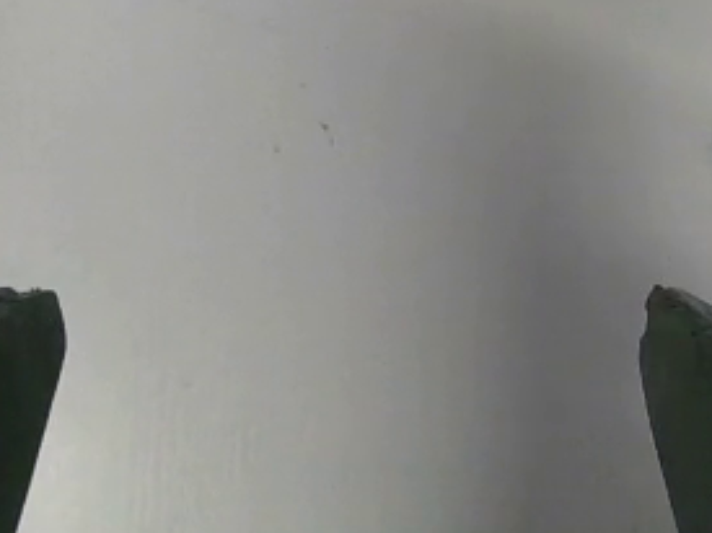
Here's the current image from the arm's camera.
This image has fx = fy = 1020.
[request] distance camera the spot at <446, 172>
Give it in cm. Round it. Reply in plain English.
[reply] The spot at <446, 172> sits about 46 cm away.
[request] How far away does the spot at <143, 184> sit from the point where this was shot? Give it in cm. Round it. Reply in plain English.
[reply] It's 35 cm away.
[request] Does the spot at <653, 485> lie farther from the camera than the spot at <3, 218>?
[reply] Yes
[request] What distance is the spot at <335, 156> from the camera at? Give it in cm. Round it. Reply in plain English.
[reply] 41 cm from the camera.
[request] Is the spot at <614, 353> out past 100 cm from the camera?
[reply] No
[request] How far is the spot at <280, 47> from me, looking through this camera? Give it in cm. Round it. Reply in plain English.
[reply] The camera is 40 cm from the spot at <280, 47>.
[request] Distance between the spot at <653, 485> and the spot at <335, 156> please
Give it in cm. Round it. Reply in plain English.
[reply] Close to 27 cm.
